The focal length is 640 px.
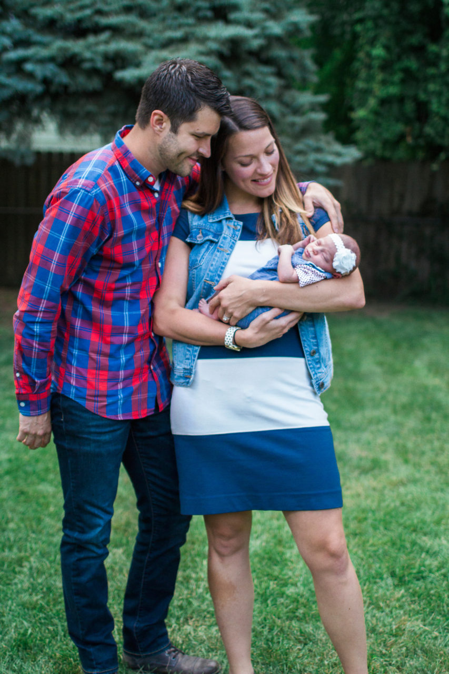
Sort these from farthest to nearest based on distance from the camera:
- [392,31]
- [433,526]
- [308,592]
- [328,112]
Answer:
[328,112], [392,31], [433,526], [308,592]

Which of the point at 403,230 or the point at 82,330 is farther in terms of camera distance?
the point at 403,230

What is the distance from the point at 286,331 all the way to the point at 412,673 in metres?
1.40

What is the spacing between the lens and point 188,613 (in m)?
2.83

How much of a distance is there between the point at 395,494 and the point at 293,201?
2.32 metres

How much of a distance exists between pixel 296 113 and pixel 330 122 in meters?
8.38

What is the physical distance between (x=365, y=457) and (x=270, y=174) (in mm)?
2858

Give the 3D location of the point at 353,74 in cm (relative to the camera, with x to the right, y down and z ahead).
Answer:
(262, -530, 1286)

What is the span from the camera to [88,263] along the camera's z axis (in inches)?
80.3

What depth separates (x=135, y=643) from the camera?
8.11ft

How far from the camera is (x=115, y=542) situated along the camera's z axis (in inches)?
134

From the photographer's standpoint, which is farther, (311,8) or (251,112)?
(311,8)

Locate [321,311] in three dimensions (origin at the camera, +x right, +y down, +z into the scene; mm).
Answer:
(320, -84, 2092)

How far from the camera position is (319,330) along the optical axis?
2.18m

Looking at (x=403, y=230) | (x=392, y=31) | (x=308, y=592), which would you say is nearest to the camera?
(x=308, y=592)

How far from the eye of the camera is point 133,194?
205 centimetres

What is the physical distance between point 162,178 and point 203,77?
0.36 metres

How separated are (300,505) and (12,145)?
720cm

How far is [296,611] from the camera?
2.80 metres

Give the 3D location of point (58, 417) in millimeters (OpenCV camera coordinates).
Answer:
(-554, 270, 2129)

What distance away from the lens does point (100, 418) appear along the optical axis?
2115 mm

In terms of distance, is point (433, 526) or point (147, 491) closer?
point (147, 491)

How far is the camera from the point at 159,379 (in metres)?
2.25
